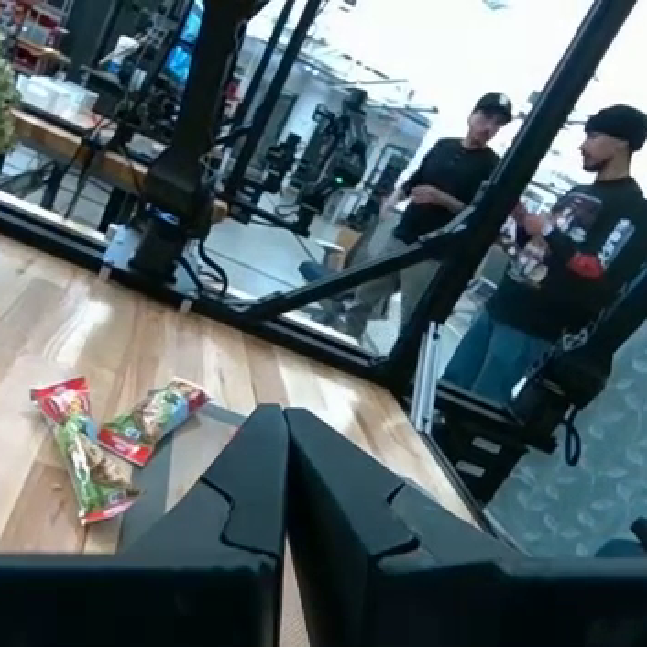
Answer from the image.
the wrapper seen at [136, 429] ahead of fingertips along the gripper's pointing direction: 29 cm
L/R of the wrapper seen at [136, 429] w.r.t. gripper: Left
